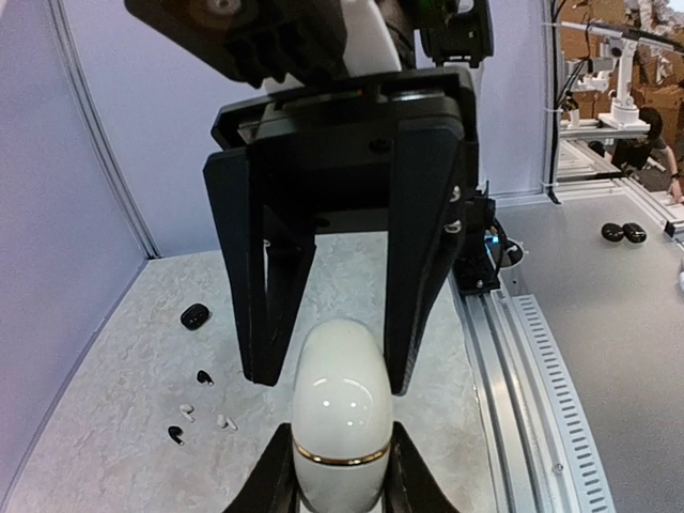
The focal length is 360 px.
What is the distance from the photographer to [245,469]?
377mm

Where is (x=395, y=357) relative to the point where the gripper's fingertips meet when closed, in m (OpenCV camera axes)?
(0.016, -0.023, 0.005)

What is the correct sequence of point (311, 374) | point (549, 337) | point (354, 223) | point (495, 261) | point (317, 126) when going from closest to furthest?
point (311, 374)
point (317, 126)
point (354, 223)
point (549, 337)
point (495, 261)

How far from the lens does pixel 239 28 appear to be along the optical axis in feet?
0.23

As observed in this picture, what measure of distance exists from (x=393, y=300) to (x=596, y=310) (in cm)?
52.2

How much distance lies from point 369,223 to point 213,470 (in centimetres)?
39.8

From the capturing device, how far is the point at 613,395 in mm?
338

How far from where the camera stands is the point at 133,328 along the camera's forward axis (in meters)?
0.64

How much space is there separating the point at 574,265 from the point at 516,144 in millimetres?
303

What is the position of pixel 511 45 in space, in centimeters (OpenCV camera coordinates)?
(34.1, -40.6, 58.5)

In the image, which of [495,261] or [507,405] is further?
[495,261]

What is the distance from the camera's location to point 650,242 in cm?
53.3

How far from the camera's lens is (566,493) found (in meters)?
0.27

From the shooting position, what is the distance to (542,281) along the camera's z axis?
20.94 inches

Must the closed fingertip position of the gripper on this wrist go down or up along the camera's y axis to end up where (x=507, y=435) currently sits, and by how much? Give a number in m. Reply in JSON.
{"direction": "down", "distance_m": 0.156}

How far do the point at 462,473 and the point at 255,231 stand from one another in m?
0.36

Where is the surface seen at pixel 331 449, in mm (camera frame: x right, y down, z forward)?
(-1, 39, 65)

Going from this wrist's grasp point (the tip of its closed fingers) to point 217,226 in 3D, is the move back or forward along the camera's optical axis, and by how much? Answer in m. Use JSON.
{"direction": "forward", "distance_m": 0.024}

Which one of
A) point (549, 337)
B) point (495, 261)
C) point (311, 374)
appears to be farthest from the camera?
point (495, 261)

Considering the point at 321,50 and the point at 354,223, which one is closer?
the point at 321,50

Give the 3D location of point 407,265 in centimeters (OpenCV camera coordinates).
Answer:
(1.9, 0.4, 9.7)

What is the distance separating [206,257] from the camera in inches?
31.95

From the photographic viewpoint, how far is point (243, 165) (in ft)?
0.38

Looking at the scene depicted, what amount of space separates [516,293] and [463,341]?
0.13m

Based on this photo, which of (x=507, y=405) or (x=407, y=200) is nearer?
(x=407, y=200)

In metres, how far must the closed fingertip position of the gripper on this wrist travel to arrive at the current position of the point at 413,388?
0.37

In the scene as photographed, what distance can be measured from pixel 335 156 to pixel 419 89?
0.120 ft
